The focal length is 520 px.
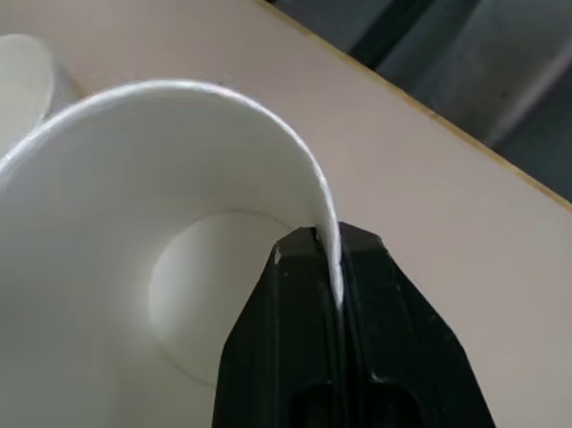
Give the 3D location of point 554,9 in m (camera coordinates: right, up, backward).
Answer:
(0.201, 0.154, -0.386)

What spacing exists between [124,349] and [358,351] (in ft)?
0.28

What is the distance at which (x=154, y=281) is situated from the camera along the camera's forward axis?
5.83 inches

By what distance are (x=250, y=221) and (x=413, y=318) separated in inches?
3.39

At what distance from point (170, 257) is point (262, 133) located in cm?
7.7

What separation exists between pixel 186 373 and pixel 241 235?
0.136 feet

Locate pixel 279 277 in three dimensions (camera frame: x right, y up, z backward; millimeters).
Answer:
(-1, -9, -74)

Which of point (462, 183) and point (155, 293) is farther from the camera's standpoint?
point (462, 183)

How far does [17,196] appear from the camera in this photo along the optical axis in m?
0.08

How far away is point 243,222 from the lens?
5.91 inches

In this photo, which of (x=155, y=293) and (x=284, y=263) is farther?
(x=155, y=293)

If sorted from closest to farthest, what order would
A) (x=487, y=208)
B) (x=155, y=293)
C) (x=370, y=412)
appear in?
(x=370, y=412) < (x=155, y=293) < (x=487, y=208)

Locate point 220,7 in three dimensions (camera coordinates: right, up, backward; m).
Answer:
(-0.040, 0.126, -0.306)

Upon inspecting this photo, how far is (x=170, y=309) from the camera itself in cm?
14.9

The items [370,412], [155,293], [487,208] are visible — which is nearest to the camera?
[370,412]

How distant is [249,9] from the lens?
301 mm

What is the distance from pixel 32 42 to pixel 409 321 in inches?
9.42

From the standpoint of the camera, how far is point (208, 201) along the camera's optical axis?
0.14m

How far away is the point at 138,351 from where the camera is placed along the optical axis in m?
0.14

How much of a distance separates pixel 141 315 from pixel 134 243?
0.02 metres

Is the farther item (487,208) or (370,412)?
(487,208)

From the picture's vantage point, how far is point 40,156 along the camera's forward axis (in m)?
0.08

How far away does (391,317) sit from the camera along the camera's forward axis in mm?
69
